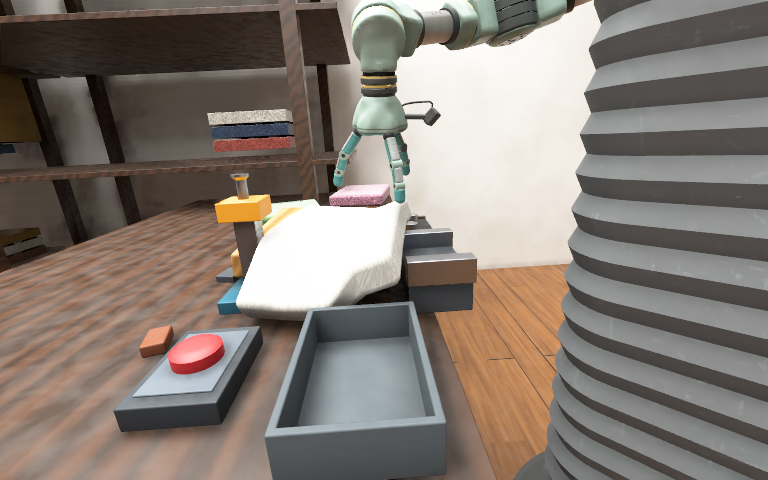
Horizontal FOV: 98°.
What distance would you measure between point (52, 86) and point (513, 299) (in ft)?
10.75

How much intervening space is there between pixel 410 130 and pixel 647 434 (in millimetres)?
2156

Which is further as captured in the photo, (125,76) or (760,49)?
(125,76)

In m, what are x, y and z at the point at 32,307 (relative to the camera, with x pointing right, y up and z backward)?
(-0.647, -0.124, -0.615)

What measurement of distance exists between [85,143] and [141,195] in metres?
0.46

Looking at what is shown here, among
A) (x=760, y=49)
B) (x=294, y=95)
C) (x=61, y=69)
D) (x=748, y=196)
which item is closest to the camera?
(x=760, y=49)

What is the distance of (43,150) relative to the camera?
2.14 metres

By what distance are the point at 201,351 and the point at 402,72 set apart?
2.25 meters

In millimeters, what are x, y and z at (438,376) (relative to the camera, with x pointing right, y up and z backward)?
(63, -157, -384)

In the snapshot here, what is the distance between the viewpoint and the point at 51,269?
2.672ft

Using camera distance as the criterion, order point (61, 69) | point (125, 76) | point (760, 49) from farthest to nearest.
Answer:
point (125, 76) → point (61, 69) → point (760, 49)

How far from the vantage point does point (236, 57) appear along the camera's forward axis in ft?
5.95

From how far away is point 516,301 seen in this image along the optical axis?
7.010 ft

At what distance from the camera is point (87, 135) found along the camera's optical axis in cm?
224.8

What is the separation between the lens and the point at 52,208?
2.38 m

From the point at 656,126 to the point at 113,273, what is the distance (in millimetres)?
1014

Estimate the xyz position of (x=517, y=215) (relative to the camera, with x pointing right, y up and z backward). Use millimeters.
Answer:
(1016, 187, -2546)

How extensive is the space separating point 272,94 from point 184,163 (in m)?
0.85

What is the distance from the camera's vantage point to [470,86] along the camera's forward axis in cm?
226.6

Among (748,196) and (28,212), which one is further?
(28,212)

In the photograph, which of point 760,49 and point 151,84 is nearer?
point 760,49

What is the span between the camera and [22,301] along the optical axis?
25.33 inches

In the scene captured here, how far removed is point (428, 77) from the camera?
2238 mm
